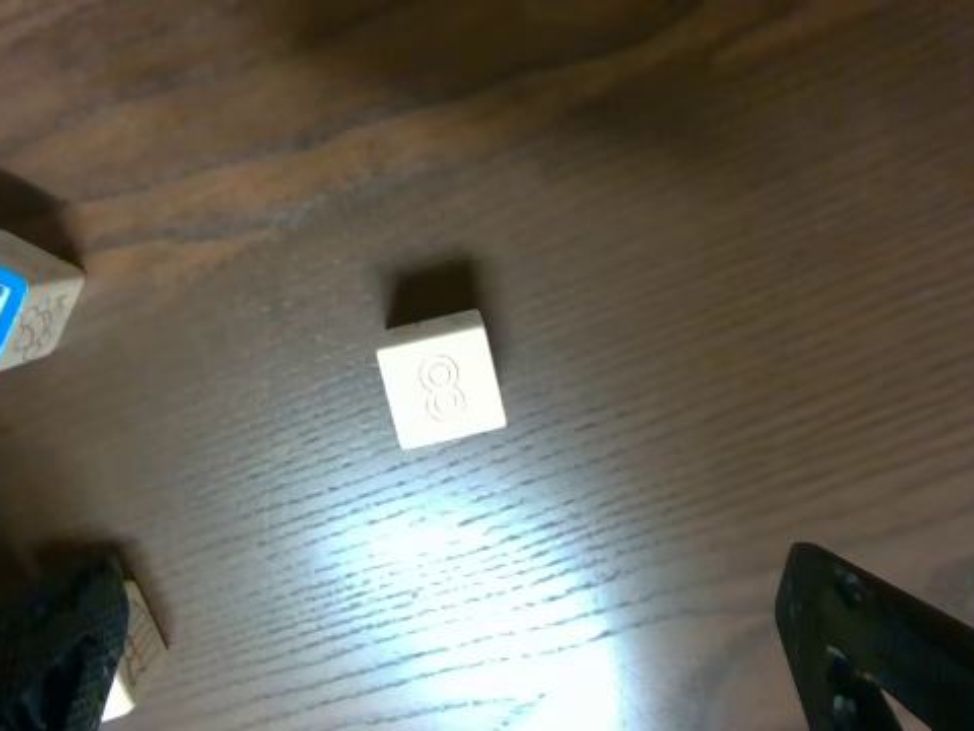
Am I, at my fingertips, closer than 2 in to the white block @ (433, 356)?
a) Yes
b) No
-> b)
